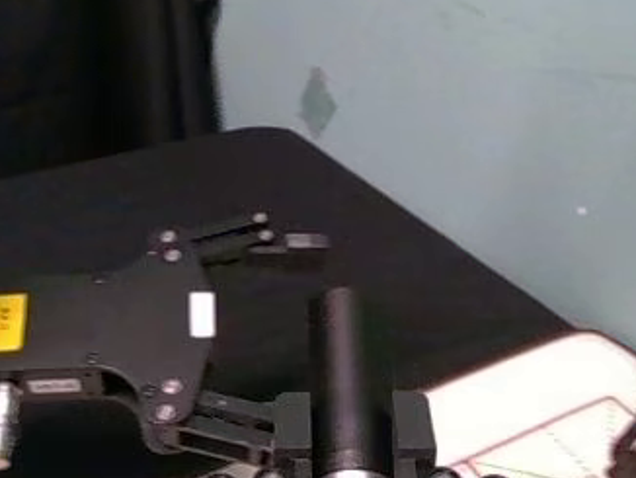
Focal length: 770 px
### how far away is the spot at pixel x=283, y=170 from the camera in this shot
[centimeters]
The camera is 71.4 centimeters from the spot at pixel x=283, y=170.

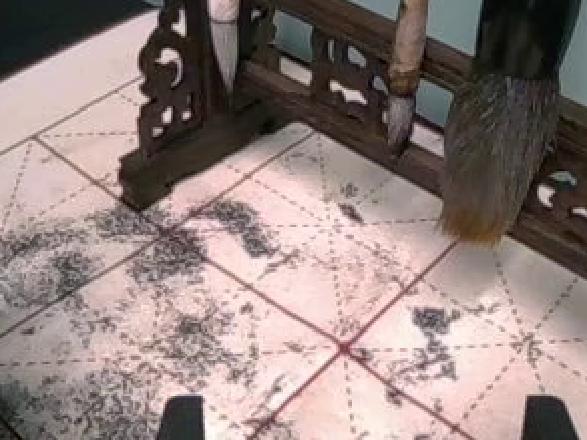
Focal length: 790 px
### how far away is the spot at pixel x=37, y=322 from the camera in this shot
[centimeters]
The camera is 30.5 centimeters from the spot at pixel x=37, y=322.

